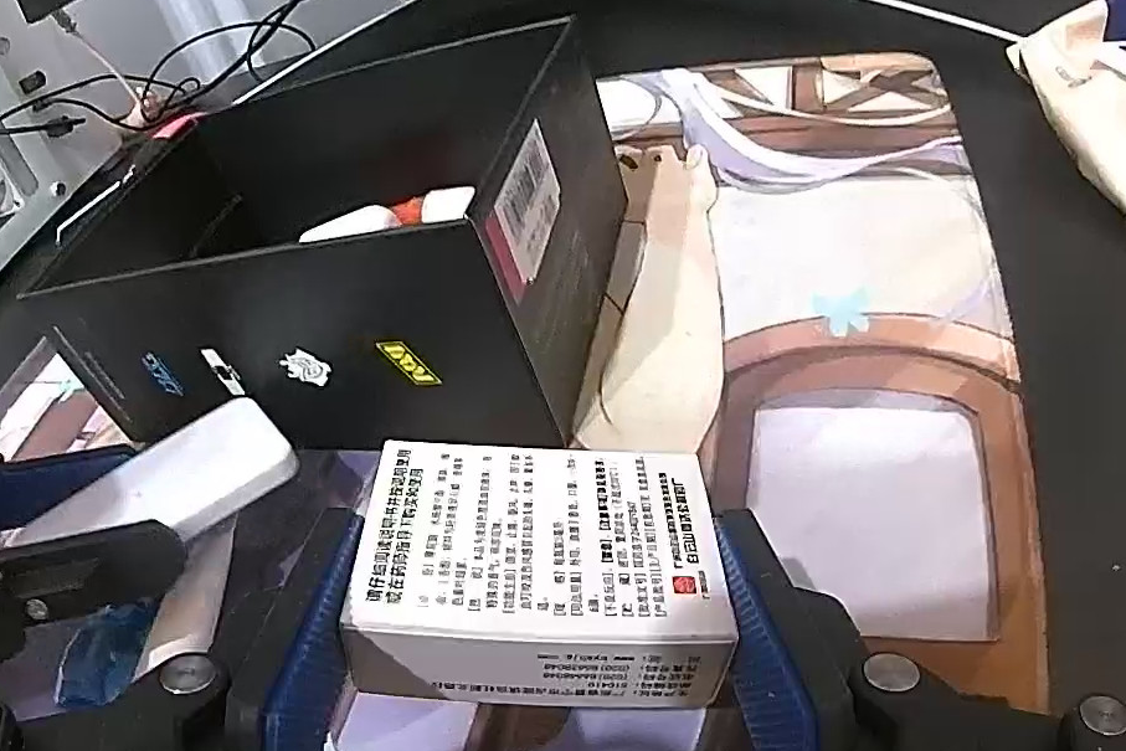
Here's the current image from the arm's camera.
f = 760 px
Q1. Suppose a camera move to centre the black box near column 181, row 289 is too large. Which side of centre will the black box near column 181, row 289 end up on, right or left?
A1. right

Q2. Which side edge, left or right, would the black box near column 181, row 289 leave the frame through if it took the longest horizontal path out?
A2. right

